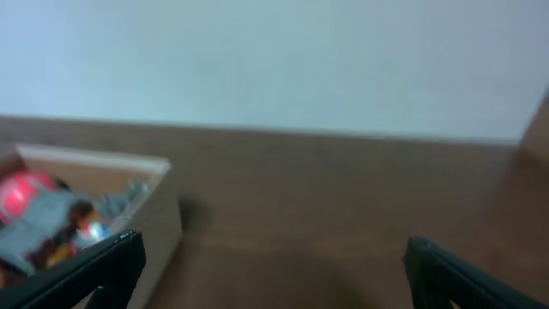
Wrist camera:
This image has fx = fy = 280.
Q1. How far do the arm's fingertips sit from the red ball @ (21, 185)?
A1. About 31.3 centimetres.

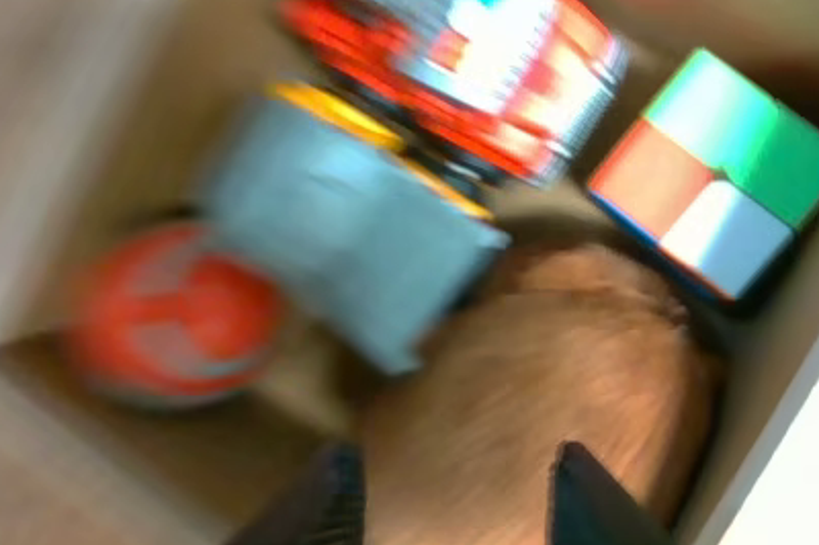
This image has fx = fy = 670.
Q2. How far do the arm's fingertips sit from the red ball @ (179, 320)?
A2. About 11.8 centimetres.

